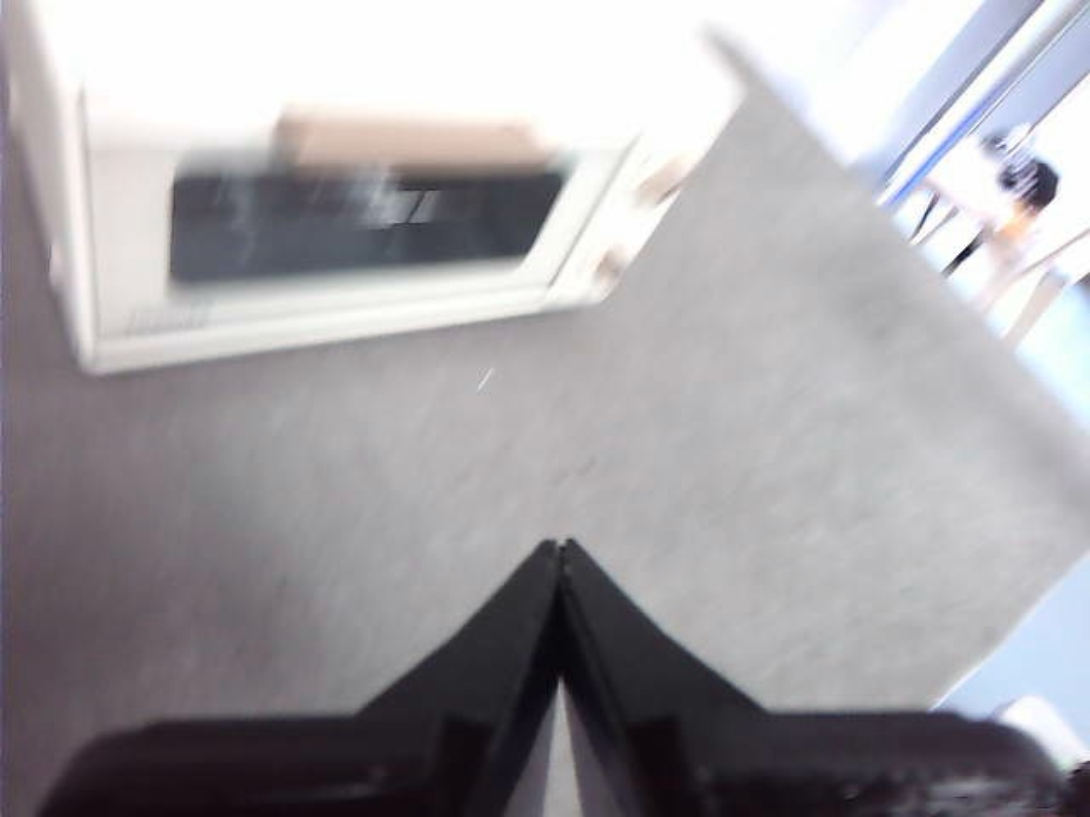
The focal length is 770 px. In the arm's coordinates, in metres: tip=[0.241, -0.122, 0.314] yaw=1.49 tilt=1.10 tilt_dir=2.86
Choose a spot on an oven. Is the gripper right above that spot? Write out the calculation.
Oven: at (341, 239)
Where the gripper would land: below the image
Offset right in the image ~ -0.059 m
Offset up in the image ~ 0.293 m
Image right, in the arm's axes = (cos(yaw), sin(yaw)) = (cos(1.49), sin(1.49)) = (0.081, 0.997)
Image up, in the arm's axes = (-sin(yaw), cos(yaw)) = (-0.997, 0.081)
Move = offset right * image right + offset up * image up = -0.059 * (0.081, 0.997) + 0.293 * (-0.997, 0.081) = (-0.297, -0.035) m
Goal = tip + move = (0.241, -0.122) + (-0.297, -0.035) = (-0.056, -0.157) m
Distance to move = sqrt((-0.297)**2 + (-0.035)**2) = 0.299 m
Lined up (within 0.02 m)? 0.299 >= 0.02, so no
